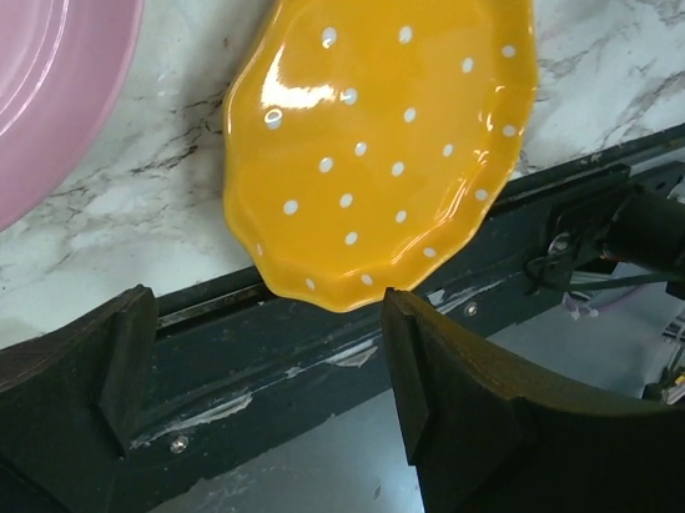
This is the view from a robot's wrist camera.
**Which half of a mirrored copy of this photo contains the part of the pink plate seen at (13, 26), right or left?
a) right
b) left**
a

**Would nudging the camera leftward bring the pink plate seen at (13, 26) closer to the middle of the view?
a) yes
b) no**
a

